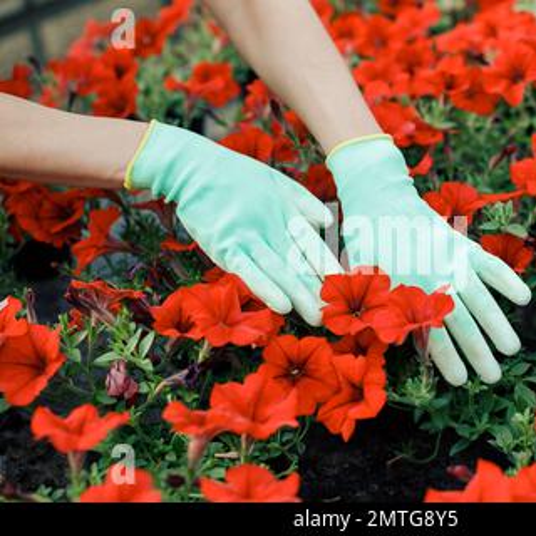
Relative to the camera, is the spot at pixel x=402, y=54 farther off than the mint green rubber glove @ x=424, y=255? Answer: Yes
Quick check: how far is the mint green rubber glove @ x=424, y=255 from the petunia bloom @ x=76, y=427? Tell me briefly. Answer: Straight line: 0.33 metres.
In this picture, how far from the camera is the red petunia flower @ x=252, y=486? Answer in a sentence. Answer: That's 1.05 metres.
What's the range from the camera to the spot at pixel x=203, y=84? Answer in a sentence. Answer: The depth is 1.56 metres.
